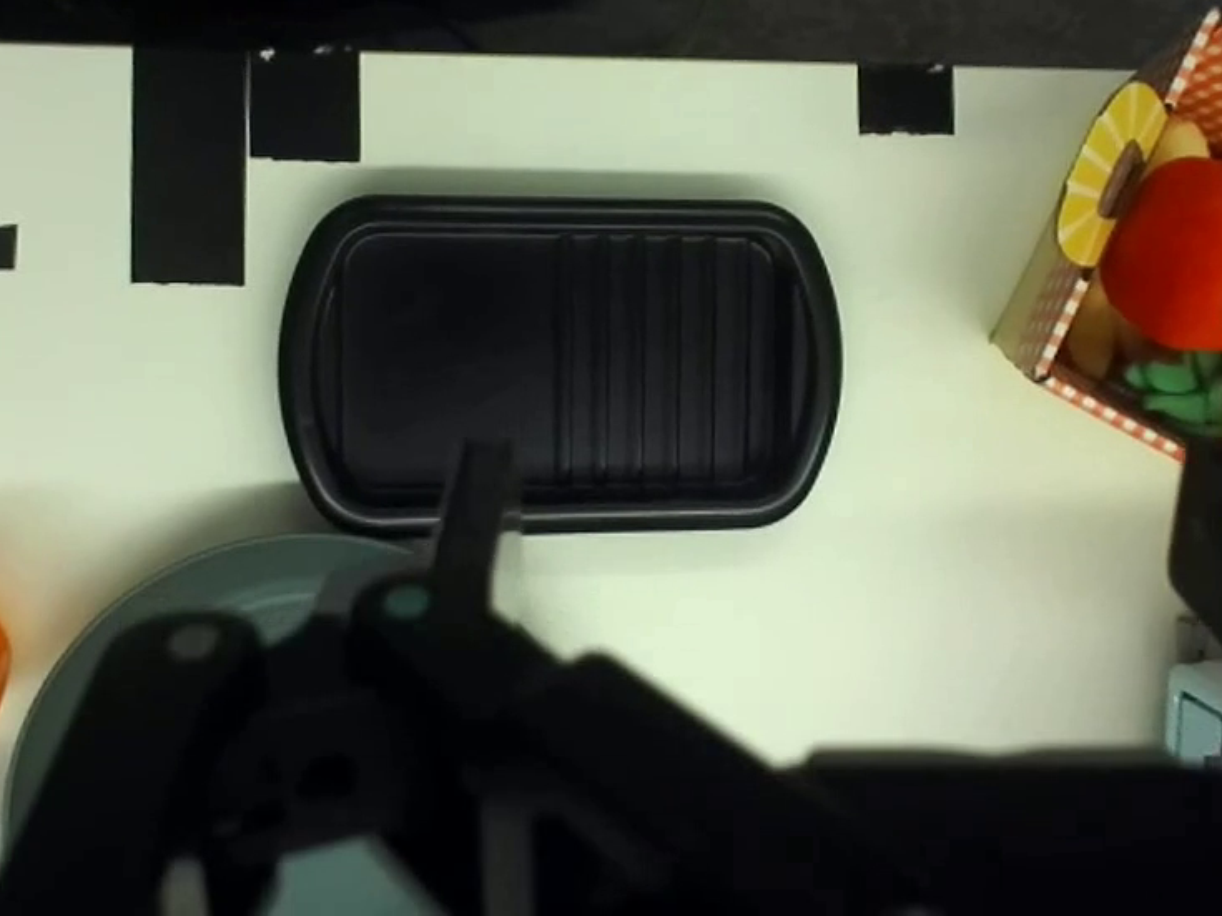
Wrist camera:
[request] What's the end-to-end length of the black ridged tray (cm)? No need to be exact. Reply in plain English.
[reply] The estimate for the length of the black ridged tray is 26 centimeters.
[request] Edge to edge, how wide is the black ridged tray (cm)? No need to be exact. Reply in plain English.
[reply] The true width of the black ridged tray is 15 centimeters.
